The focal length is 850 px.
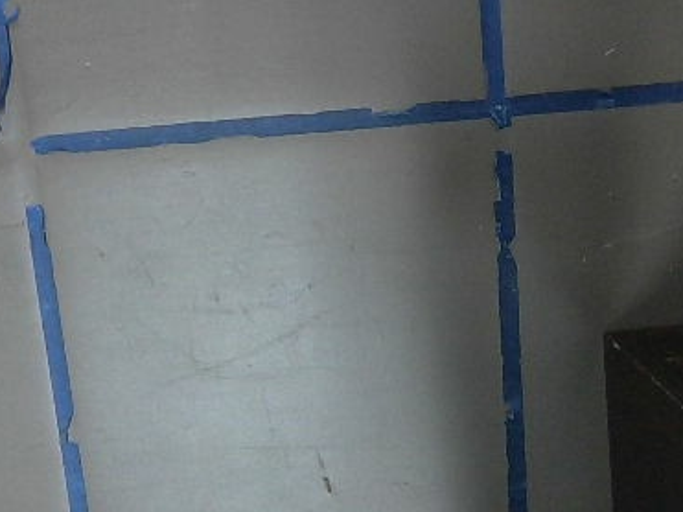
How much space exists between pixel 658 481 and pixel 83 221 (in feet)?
0.99

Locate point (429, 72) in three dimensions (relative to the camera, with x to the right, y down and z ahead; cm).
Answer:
(4.3, -9.0, 41.9)

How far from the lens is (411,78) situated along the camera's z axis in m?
0.42

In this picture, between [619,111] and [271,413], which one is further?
[271,413]

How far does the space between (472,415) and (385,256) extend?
97mm

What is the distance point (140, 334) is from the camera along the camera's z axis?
0.45 m

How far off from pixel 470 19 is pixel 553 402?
0.20 meters

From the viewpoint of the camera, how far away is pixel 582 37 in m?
0.41

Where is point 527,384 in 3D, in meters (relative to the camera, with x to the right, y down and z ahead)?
(0.097, 0.067, 0.444)

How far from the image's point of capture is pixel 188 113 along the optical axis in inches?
16.79

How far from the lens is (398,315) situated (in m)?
0.44

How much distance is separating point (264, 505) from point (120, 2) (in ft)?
0.89

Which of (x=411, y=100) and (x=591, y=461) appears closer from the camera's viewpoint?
(x=411, y=100)

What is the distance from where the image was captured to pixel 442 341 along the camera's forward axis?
44.1 cm

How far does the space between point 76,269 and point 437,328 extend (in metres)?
0.19

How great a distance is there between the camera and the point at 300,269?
1.436 ft

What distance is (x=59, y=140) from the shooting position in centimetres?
43.1

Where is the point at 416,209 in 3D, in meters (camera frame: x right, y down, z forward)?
(0.038, -0.024, 0.430)

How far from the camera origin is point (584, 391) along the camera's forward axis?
44.3 cm

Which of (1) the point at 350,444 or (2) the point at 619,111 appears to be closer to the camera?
(2) the point at 619,111

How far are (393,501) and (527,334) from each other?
116mm
